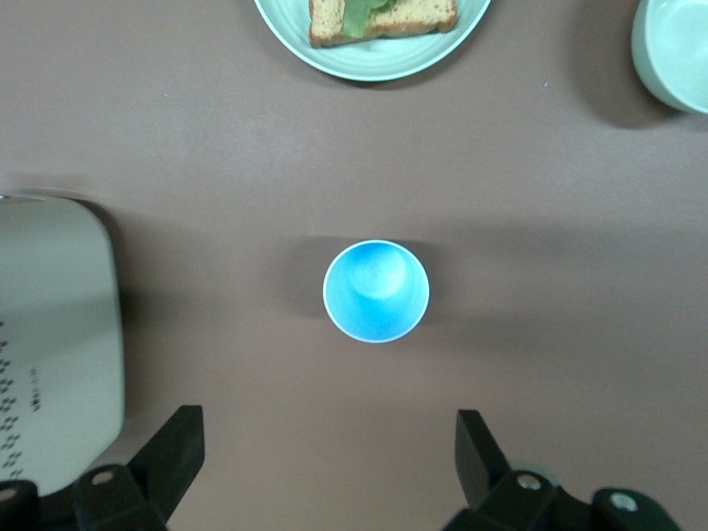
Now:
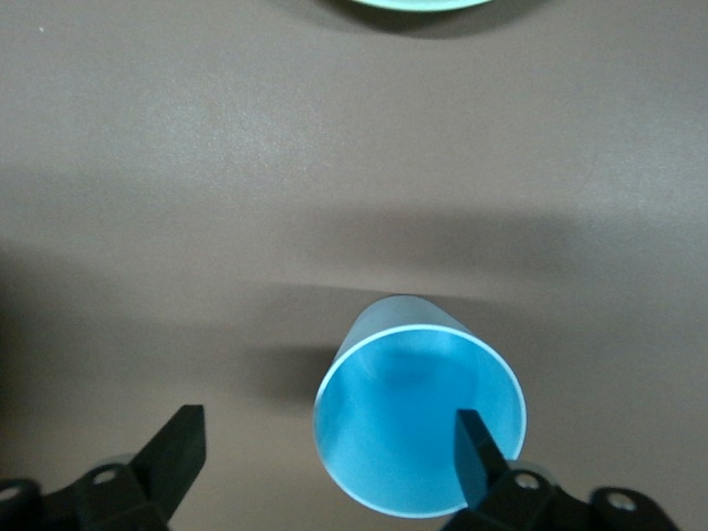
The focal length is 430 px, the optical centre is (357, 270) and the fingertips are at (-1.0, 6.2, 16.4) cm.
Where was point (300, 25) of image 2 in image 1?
[311, 86]
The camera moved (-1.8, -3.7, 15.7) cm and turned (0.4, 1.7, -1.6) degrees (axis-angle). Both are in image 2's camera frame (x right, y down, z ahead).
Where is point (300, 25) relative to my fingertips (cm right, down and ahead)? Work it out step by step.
In image 1: (311, 86)
Lens distortion: small
Corrected for the turn = (311, 86) rotated by (-0.4, -1.7, 1.6) degrees = (303, 88)
Shift in y = 88 − 25 = 63 px
Pixels from centre = 88 − 270 = -182 px
Depth = (focal length × move down − pixels from centre × move ahead) ÷ shift = (430 × (-3.7) − (-182) × 15.7) ÷ 63 = (-1591 − (-2857.4)) ÷ 63 = 1266.4 ÷ 63 = 20.1 cm
Right of the camera = (x − centre x) × depth ÷ focal length = (300 − 357) × 20.1 ÷ 430 = -2.7 cm
Down from the camera = (y − centre y) × depth ÷ focal length = (25 − 270) × 20.1 ÷ 430 = -11.5 cm
From the fingertips = (right, down, depth) − fingertips = (-2.7, -11.5, 20.1) − (-1.0, 6.2, 16.4) = (-1.7, -17.7, 3.7) cm
If I closed now, would that point be between the fingertips? no
